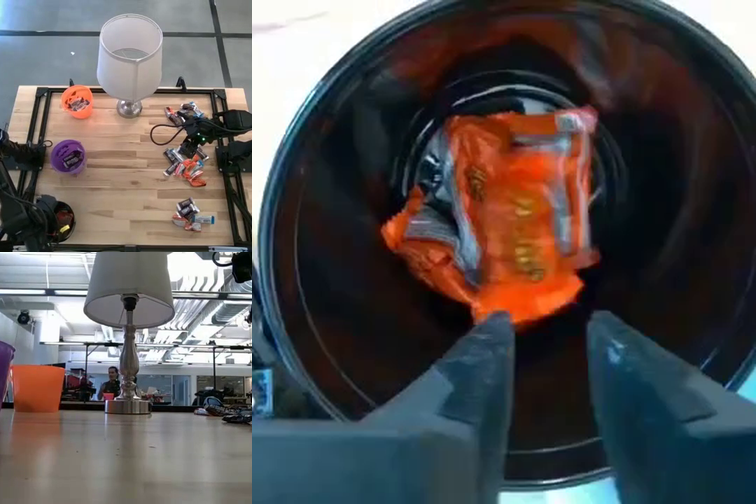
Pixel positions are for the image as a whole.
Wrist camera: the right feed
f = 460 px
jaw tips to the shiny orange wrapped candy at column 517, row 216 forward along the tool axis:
0.090 meters
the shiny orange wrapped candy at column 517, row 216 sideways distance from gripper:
left: 0.009 meters
